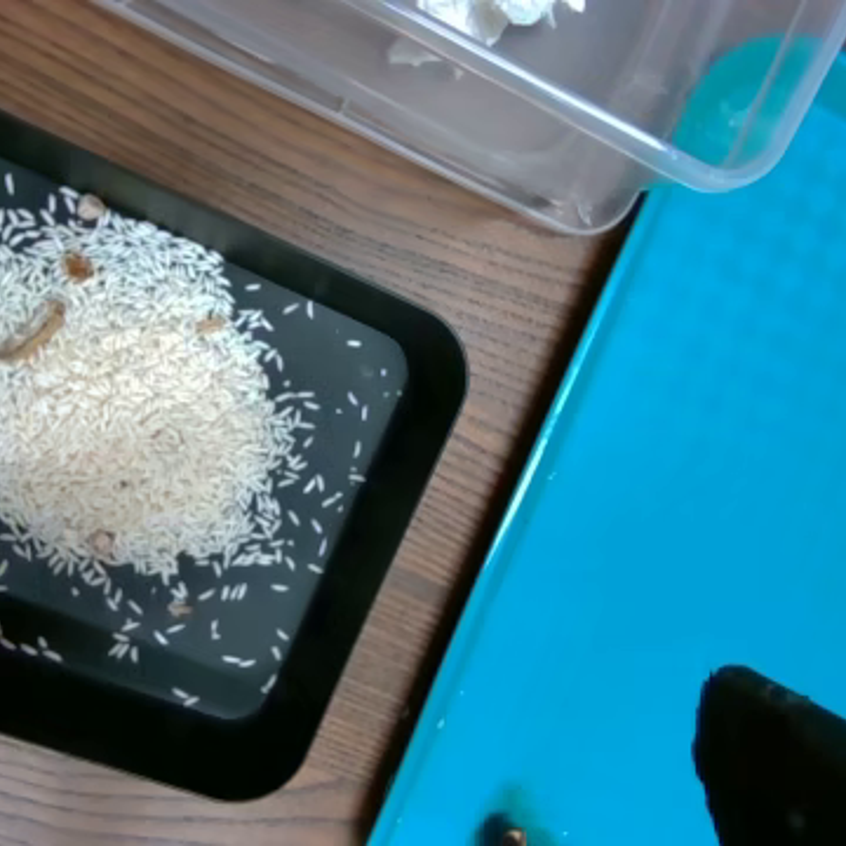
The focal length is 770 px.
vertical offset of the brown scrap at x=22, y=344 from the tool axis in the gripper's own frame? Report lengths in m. down: 0.021 m
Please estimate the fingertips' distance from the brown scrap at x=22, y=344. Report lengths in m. 0.217 m
